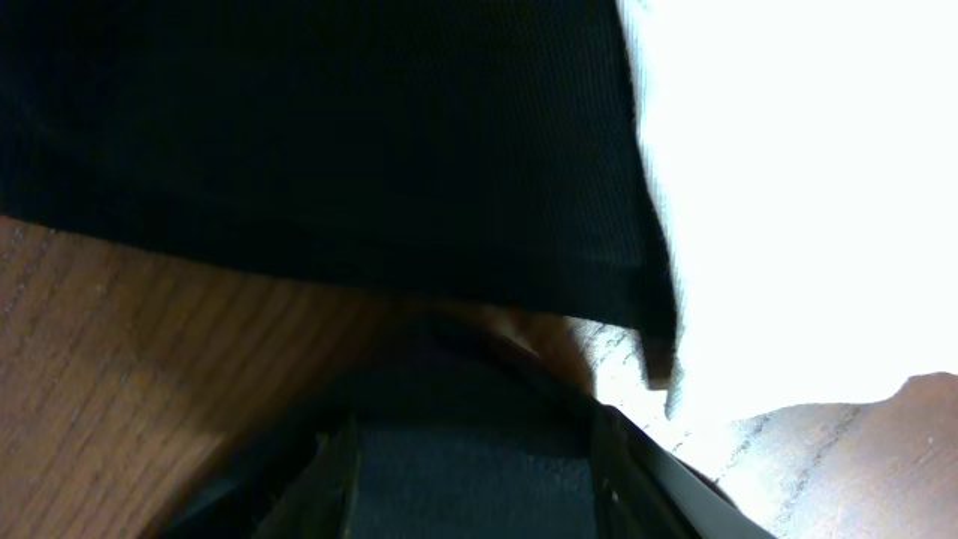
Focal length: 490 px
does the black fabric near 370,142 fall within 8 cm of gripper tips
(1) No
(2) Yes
(2)
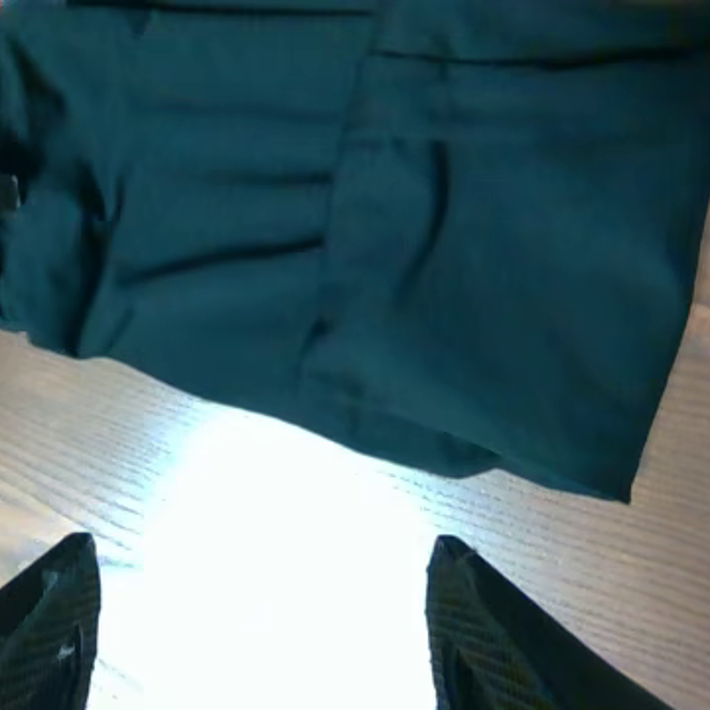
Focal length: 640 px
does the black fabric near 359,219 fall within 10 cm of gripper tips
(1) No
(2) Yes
(1)
